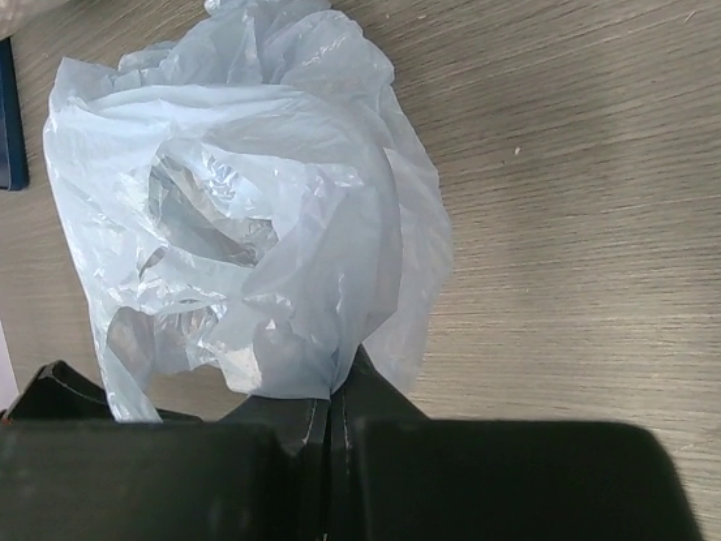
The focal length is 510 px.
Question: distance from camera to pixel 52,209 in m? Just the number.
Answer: 0.54

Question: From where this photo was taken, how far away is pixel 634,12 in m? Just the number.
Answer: 0.23

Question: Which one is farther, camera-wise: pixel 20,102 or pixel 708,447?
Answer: pixel 20,102

